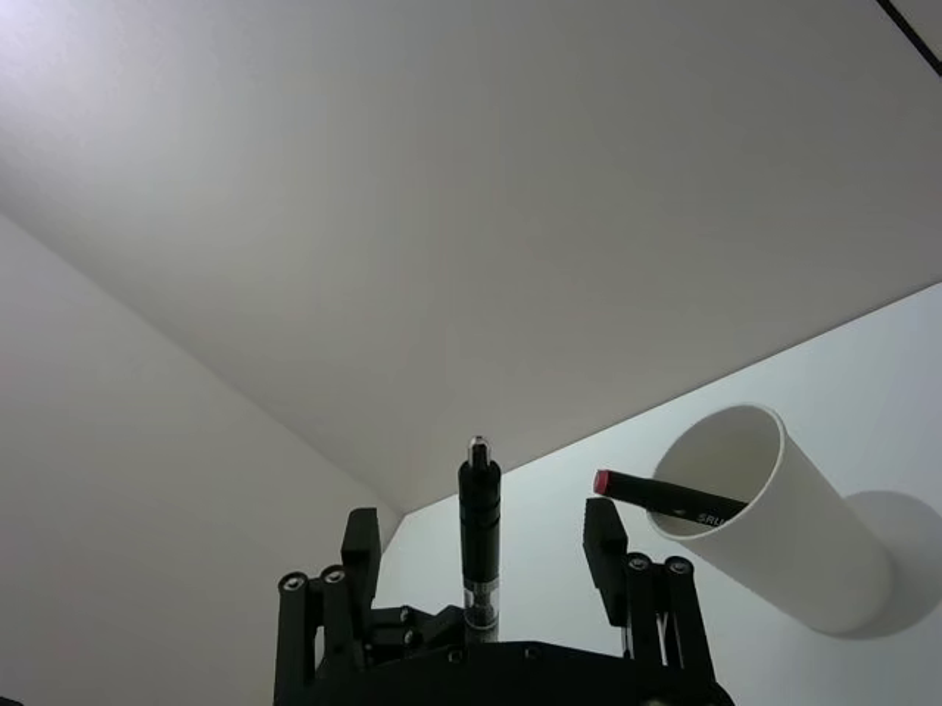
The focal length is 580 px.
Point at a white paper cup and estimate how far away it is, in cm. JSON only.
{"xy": [797, 547], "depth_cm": 28.1}
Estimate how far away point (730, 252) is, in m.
0.474
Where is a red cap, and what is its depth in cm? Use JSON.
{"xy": [599, 486], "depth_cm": 32.5}
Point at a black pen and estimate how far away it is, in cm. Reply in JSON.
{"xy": [666, 499], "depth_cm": 32.1}
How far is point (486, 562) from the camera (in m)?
0.160
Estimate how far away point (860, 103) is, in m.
0.367
